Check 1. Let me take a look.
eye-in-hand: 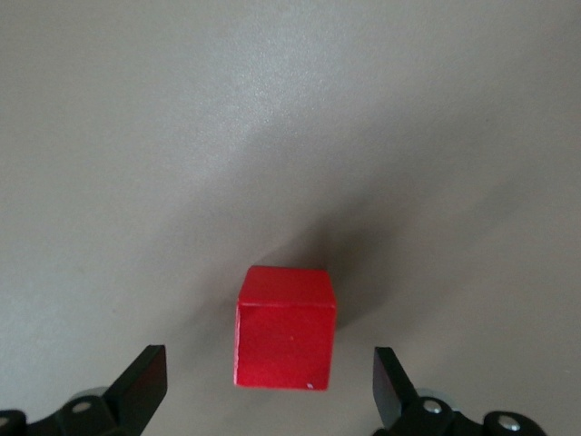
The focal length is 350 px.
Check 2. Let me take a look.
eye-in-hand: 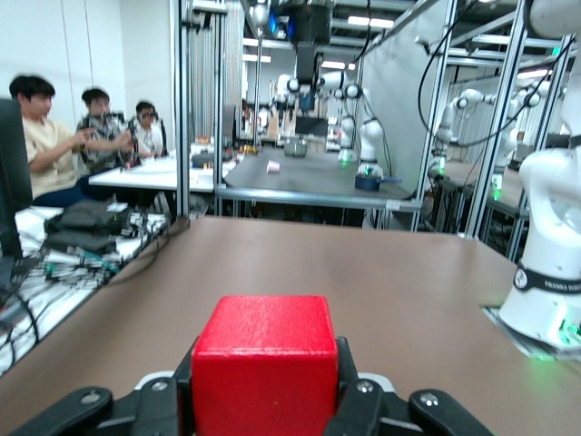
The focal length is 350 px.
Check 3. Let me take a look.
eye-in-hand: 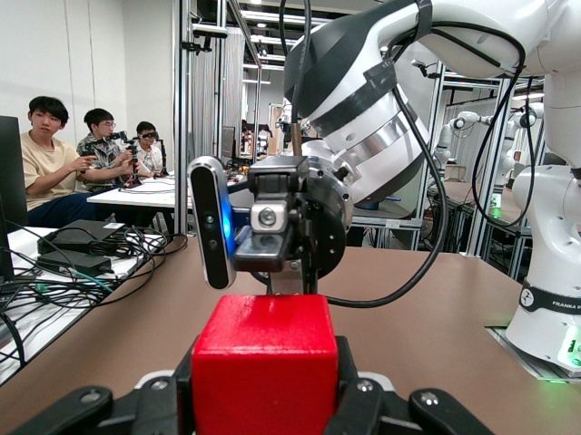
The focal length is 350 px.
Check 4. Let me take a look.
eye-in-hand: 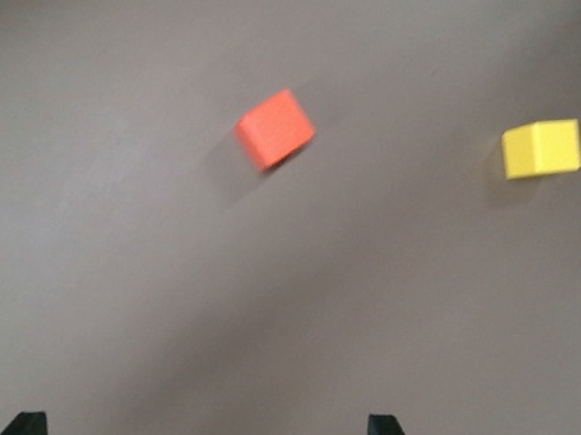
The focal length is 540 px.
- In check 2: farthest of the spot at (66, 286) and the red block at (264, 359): The spot at (66, 286).
